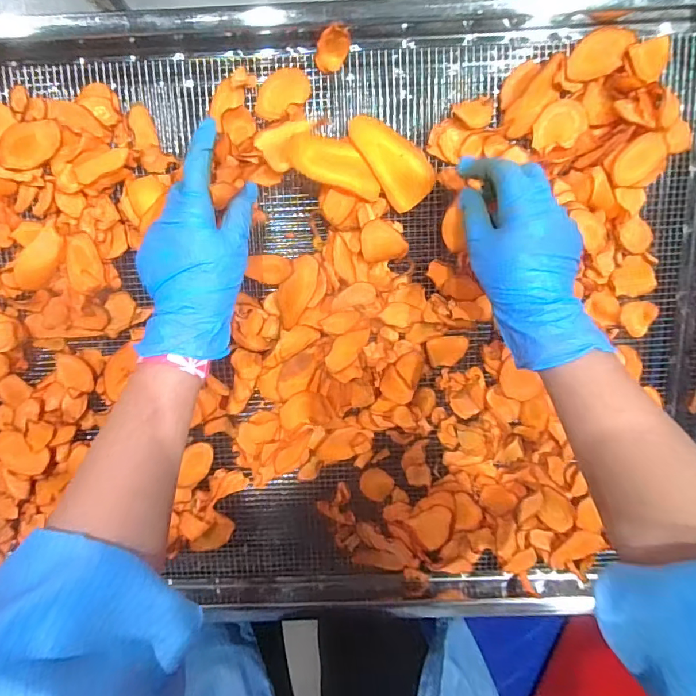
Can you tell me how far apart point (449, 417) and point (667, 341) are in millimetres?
233

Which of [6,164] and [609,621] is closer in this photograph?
[609,621]

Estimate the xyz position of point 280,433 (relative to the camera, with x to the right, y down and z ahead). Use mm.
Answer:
(-71, 81, 453)

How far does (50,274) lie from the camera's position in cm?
38.8

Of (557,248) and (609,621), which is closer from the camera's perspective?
(609,621)

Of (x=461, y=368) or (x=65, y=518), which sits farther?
(x=461, y=368)

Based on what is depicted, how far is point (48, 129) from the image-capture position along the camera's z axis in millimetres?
346

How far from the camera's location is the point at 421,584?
534 mm

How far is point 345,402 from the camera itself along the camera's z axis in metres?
0.452

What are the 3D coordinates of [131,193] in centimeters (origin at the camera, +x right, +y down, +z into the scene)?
(-19.6, -14.0, 36.8)

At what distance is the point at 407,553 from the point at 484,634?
77.8 centimetres

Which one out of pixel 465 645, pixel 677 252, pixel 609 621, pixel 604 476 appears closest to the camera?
pixel 609 621

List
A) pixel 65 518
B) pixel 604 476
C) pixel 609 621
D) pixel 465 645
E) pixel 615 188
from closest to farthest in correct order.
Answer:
pixel 65 518 < pixel 609 621 < pixel 604 476 < pixel 615 188 < pixel 465 645

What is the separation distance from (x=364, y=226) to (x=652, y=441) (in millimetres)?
247

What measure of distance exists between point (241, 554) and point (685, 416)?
1.658ft

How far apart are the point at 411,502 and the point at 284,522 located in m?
0.184

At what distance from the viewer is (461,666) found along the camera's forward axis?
0.562 metres

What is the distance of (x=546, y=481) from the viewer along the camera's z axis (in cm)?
50.0

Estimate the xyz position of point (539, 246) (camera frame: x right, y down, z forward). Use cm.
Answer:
(13.3, -7.6, 33.3)

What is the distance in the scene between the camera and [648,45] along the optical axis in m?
0.381

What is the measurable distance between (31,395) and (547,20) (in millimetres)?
604

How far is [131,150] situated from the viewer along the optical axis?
36.6 cm

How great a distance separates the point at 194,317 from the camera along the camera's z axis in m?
0.300
